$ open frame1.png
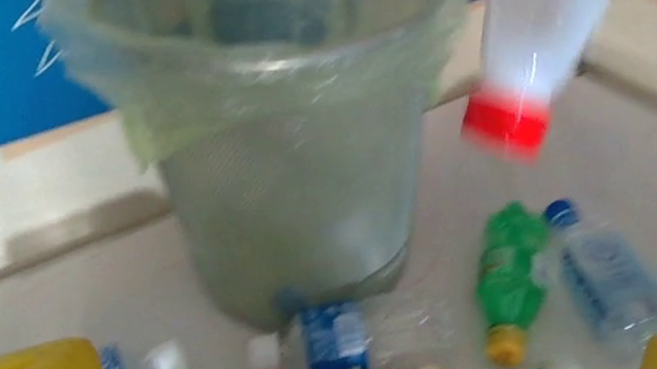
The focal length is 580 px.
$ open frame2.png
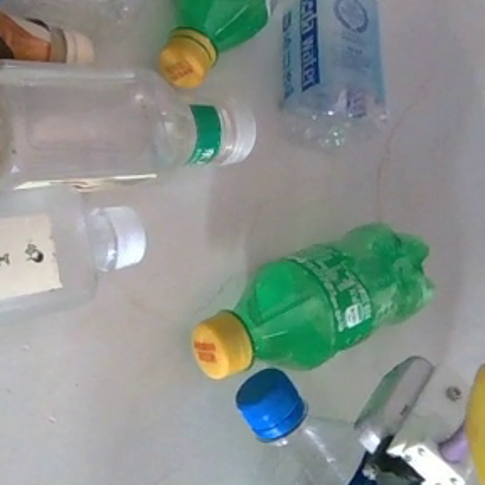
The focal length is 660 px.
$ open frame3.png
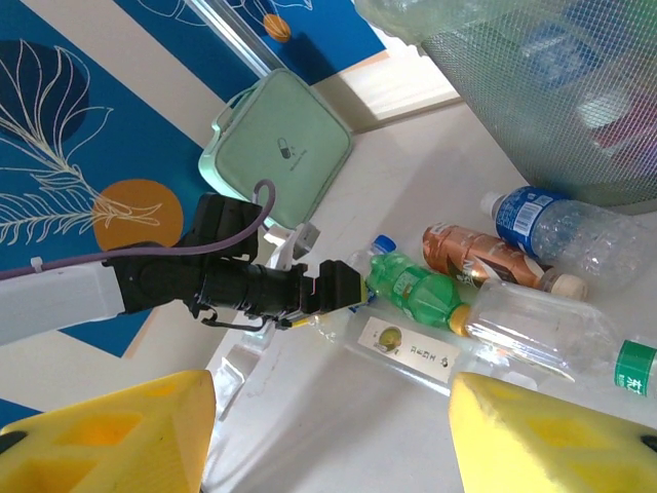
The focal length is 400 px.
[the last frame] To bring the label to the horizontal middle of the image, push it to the left.
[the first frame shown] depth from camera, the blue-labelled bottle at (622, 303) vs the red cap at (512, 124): farther
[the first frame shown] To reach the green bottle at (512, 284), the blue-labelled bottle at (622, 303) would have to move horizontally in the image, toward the left.
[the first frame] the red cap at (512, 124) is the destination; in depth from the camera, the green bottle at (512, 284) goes closer
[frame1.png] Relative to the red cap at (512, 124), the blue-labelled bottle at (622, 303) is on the right in the image.
